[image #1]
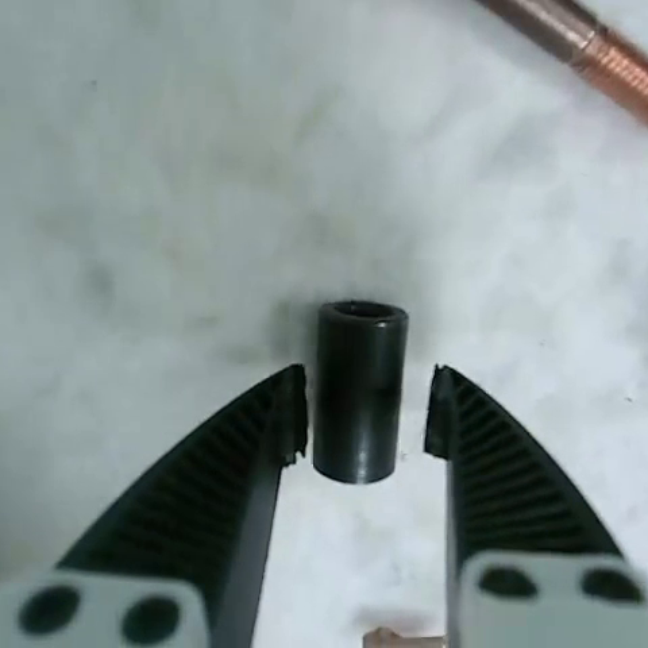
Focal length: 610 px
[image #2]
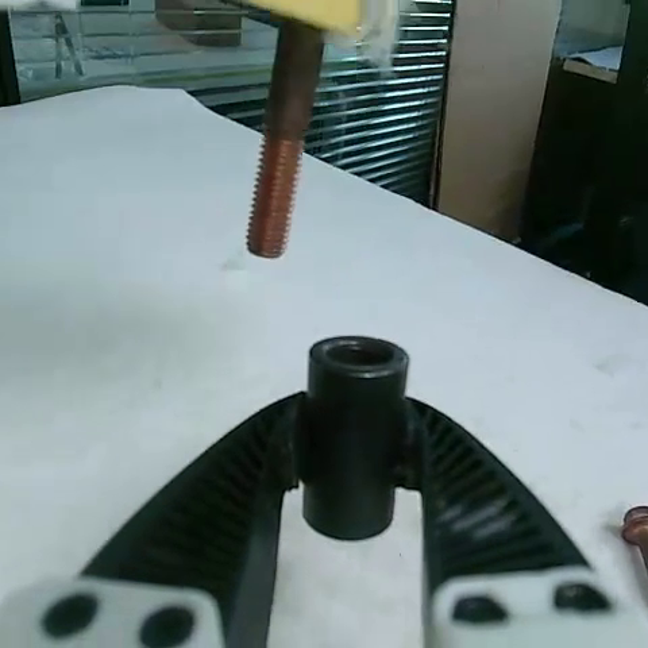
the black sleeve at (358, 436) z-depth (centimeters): 11.8
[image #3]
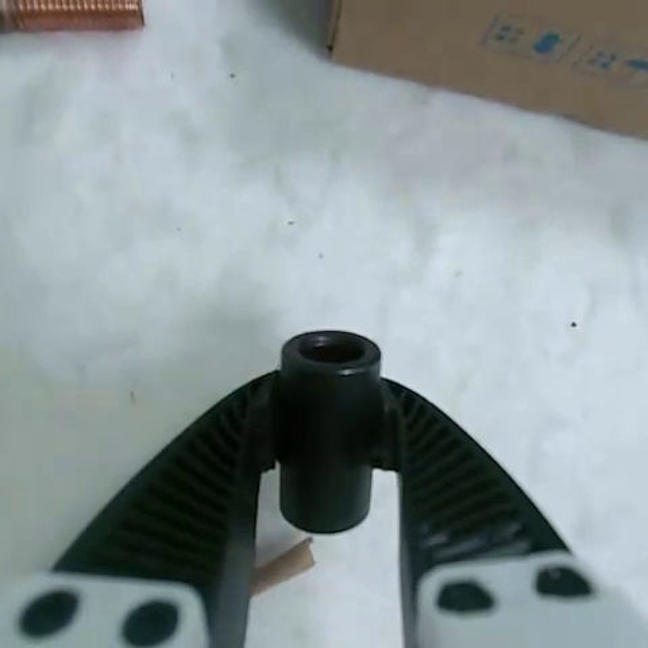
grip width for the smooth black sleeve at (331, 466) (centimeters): 2.5
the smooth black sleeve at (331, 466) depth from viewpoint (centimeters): 11.6
